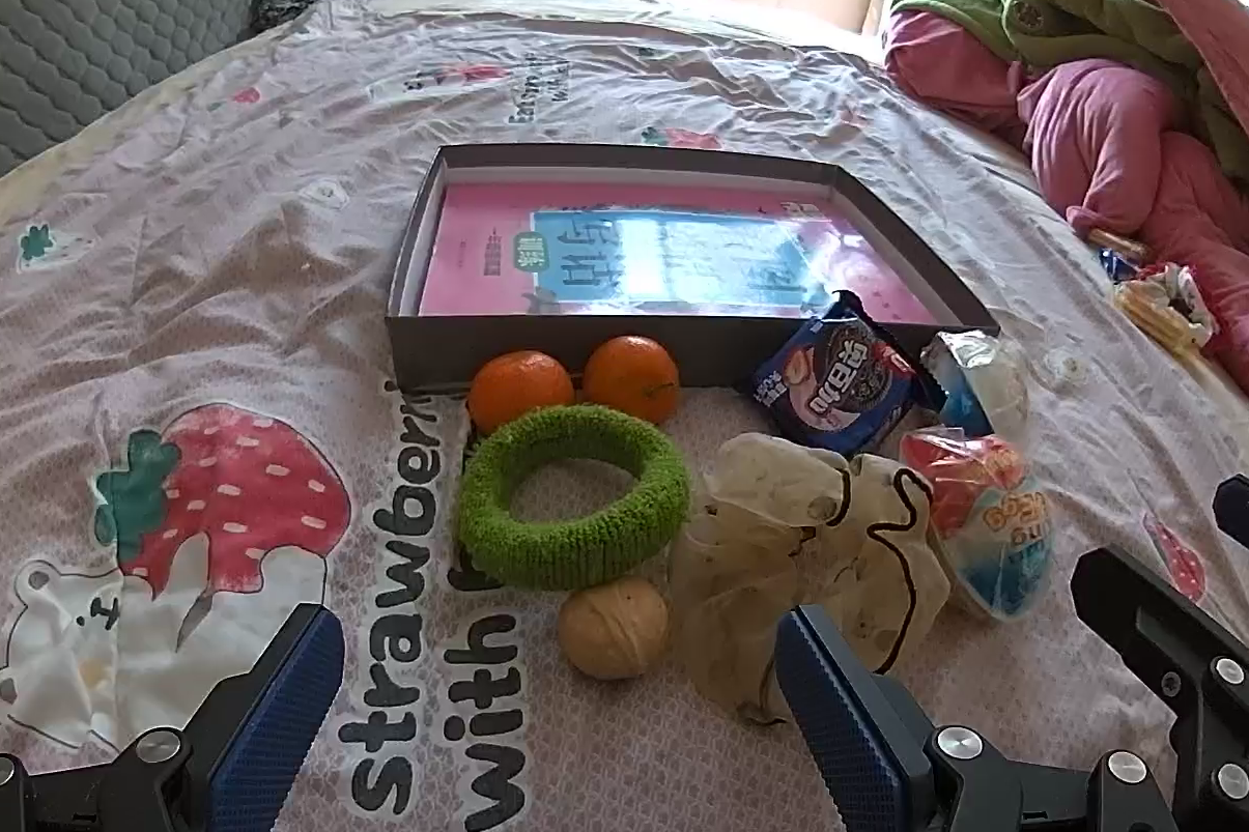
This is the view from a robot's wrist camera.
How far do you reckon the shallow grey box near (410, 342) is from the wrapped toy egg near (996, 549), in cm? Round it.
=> About 24 centimetres
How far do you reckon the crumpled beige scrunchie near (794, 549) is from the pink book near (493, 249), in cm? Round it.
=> About 25 centimetres
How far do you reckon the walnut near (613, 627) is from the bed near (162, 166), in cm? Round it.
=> About 53 centimetres
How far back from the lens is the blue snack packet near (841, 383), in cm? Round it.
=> About 24 centimetres
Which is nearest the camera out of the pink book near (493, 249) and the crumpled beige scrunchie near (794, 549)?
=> The crumpled beige scrunchie
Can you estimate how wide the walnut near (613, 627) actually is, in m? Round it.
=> About 0.03 metres
